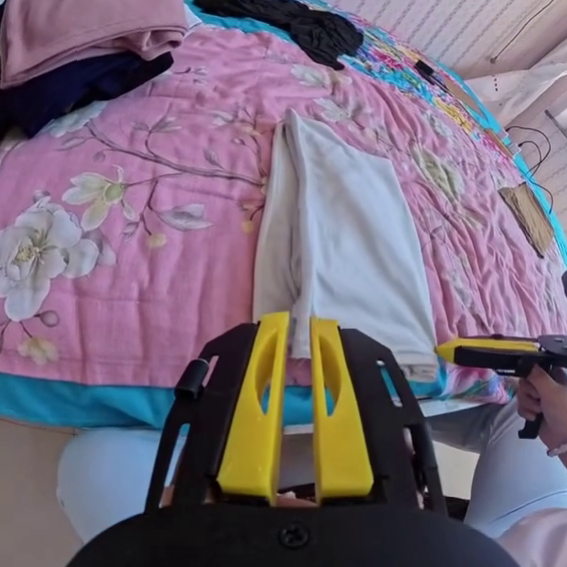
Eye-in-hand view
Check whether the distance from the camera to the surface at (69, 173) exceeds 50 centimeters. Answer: no
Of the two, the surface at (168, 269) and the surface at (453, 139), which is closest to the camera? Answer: The surface at (168, 269) is in front.
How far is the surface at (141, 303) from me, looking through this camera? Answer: About 21.0 centimeters.
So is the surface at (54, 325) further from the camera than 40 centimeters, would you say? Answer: no
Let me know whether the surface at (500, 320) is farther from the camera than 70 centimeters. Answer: no
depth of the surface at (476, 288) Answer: The depth is 36.6 centimeters.
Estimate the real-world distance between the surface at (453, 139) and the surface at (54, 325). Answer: approx 83.8 centimeters
